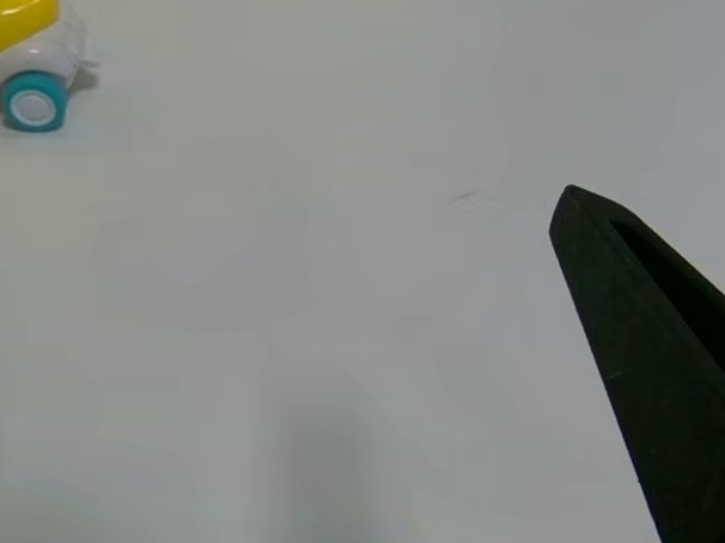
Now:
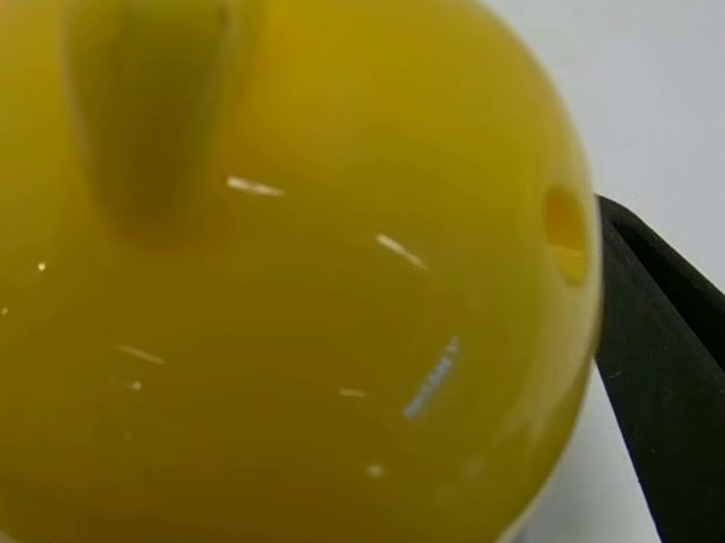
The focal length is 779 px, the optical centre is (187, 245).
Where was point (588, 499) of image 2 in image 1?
[136, 73]
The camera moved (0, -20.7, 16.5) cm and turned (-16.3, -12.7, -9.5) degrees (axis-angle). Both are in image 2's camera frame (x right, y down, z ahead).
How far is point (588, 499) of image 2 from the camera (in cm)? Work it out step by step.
Match in image 1: (136, 73)
Lens distortion: small
Without the rotation = (136, 73) rotated by (16.3, 12.7, 9.5) degrees = (368, -179)
Shift in y = -179 - 499 = -678 px
Pixels from centre = -179 - 245 = -424 px
Depth = (focal length * move down - pixels from centre * move ahead) / shift = (779 * (-20.7) - (-424) * 16.5) / (-678) = (-16125.3 - (-6996)) / (-678) = -9129.3 / (-678) = 13.5 cm
